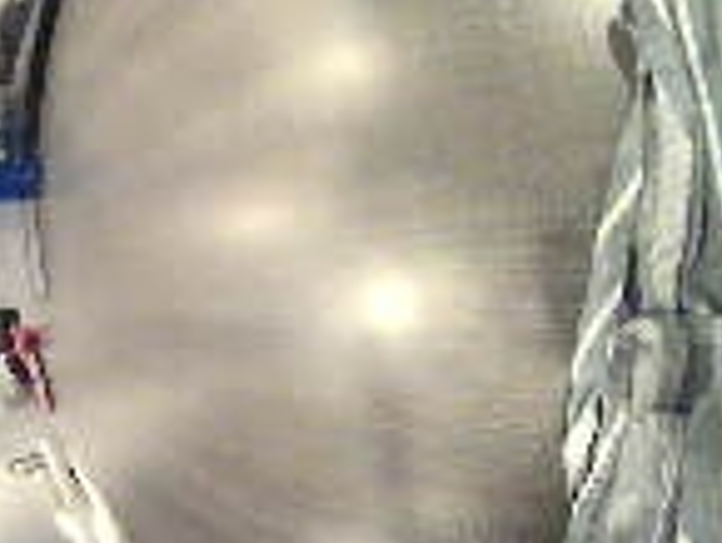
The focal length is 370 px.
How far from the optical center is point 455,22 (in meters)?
0.115

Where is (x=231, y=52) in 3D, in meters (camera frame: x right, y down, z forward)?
(-0.073, -0.120, 0.181)

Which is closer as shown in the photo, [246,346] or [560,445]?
[560,445]

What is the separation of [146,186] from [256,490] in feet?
0.735

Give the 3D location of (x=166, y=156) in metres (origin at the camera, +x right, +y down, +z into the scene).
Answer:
(-0.131, -0.075, 0.227)

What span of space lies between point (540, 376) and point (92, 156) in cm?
41.1

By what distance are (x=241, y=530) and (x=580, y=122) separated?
329mm

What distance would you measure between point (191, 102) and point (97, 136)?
18.1 cm

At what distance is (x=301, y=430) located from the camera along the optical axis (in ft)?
0.614

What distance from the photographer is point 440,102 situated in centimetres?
12.3

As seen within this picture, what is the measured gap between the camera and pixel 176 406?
26.4 centimetres

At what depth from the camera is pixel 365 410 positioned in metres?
0.161

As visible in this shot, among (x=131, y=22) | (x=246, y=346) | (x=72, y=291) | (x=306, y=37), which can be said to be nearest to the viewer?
(x=306, y=37)

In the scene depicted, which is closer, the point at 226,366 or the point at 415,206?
the point at 415,206

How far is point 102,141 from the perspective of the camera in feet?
0.971

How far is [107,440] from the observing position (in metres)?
0.411

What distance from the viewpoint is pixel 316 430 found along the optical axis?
18.1 cm

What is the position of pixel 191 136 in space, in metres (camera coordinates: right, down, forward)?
(-0.104, -0.081, 0.209)

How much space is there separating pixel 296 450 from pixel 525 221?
165 millimetres

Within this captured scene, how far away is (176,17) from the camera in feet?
0.695

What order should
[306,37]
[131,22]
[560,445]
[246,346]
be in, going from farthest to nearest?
[131,22], [246,346], [306,37], [560,445]

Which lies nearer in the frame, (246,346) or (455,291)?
(455,291)

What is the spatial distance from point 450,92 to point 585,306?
86mm
